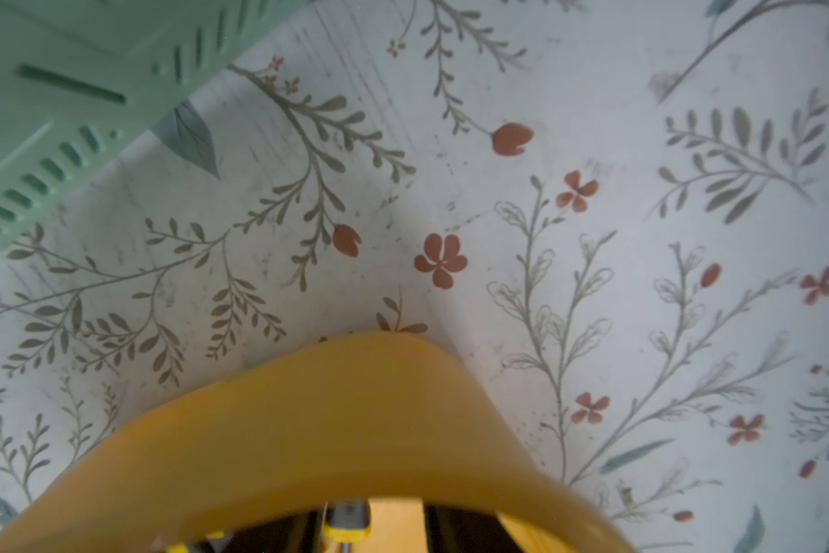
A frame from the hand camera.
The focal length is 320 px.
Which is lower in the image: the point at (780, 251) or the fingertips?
The fingertips.
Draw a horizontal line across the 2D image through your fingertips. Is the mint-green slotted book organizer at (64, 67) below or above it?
Above.
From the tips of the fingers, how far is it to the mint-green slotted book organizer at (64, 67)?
Around 10.9 cm.
